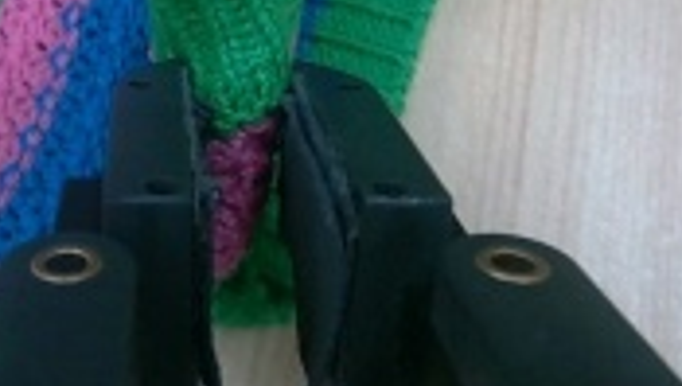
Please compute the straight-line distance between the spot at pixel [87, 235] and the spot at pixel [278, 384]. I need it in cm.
approximately 4.9cm

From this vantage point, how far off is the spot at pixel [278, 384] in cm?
approximately 11.6cm

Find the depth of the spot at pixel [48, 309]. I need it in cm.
approximately 6.5cm

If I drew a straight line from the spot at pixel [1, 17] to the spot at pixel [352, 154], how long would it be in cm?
approximately 6.8cm

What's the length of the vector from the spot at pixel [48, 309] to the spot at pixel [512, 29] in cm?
approximately 9.3cm

